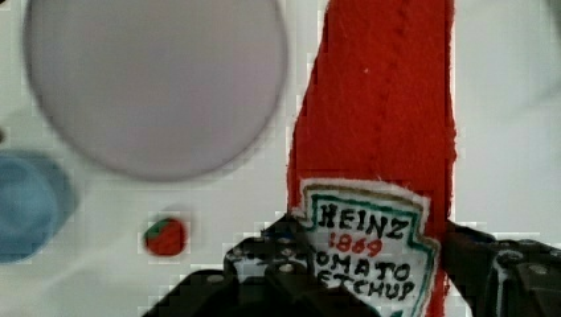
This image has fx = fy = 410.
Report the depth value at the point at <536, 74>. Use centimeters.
41.1 cm
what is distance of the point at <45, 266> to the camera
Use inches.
16.4 in
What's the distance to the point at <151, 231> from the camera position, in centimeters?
41.1 cm
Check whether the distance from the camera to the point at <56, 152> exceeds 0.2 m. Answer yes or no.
Yes
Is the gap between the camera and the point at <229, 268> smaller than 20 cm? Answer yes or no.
Yes
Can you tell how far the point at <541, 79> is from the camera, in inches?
16.1 in
